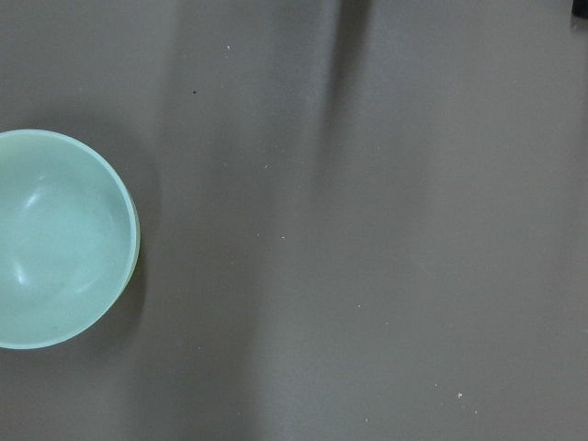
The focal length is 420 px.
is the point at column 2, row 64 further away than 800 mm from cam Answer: no
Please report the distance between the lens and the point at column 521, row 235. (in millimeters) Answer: about 323 mm
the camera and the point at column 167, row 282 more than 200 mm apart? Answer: yes
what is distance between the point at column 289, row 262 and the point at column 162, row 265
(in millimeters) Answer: about 95 mm
